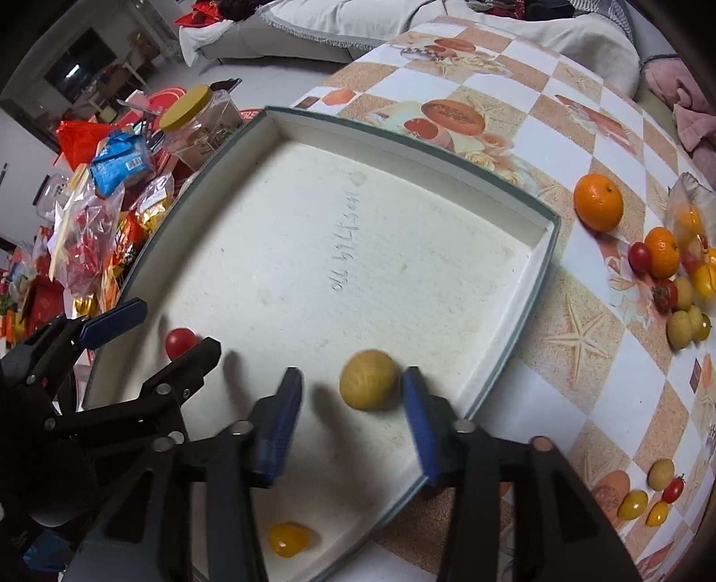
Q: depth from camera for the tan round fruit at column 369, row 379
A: 110 millimetres.
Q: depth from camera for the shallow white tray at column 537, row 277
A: 102 millimetres.
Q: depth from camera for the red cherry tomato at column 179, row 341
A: 136 millimetres.
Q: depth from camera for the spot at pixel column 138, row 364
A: 166 millimetres.
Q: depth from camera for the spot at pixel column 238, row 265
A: 164 millimetres.
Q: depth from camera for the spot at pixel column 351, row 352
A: 137 millimetres.
